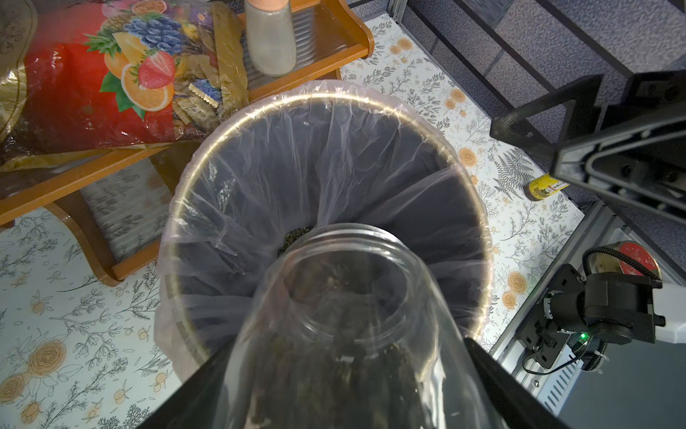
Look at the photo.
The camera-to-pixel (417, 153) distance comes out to 222 mm.
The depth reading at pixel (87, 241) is 332 mm.
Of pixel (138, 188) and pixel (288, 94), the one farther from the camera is pixel (138, 188).
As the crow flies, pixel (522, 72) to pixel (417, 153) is 558 mm.
